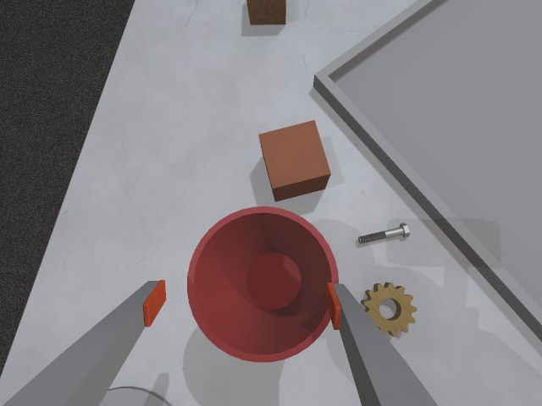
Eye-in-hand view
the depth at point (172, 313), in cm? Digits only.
25.5
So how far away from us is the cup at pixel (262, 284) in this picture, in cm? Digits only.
25.2
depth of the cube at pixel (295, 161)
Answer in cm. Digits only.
23.3
